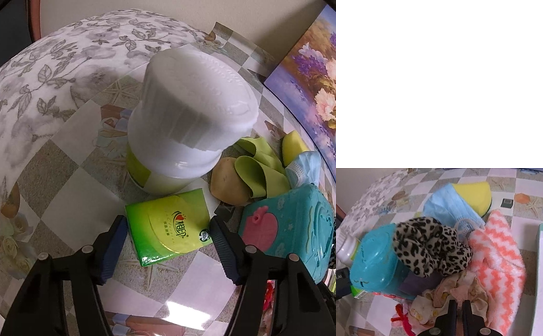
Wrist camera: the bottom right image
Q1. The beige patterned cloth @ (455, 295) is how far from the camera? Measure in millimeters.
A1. 129 mm

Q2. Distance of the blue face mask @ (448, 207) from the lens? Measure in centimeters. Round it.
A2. 20 cm

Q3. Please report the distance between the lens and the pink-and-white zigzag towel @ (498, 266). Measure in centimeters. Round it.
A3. 14 cm

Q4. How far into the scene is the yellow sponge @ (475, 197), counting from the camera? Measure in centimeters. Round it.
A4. 21 cm

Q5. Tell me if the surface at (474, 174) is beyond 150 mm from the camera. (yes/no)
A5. yes

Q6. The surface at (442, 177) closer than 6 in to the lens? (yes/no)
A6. no

